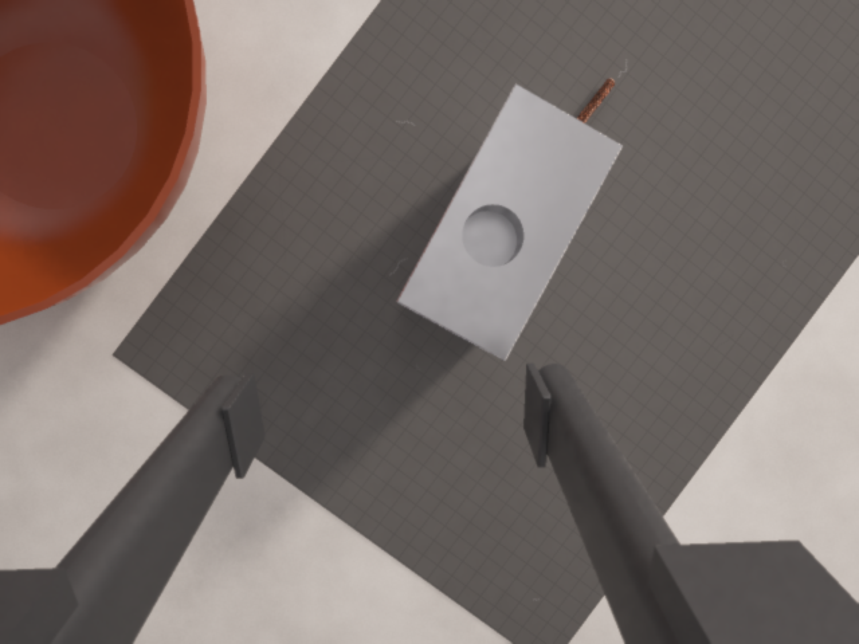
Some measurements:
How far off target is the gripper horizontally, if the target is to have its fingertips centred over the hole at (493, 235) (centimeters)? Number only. 6.2
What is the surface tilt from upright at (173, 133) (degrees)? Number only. 50
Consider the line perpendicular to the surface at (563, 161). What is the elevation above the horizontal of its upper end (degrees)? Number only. 90
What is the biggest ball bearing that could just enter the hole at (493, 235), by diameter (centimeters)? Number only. 2.2
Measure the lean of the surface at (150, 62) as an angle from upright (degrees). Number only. 53
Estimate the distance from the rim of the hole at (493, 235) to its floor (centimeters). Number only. 1.1
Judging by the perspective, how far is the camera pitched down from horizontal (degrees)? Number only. 87
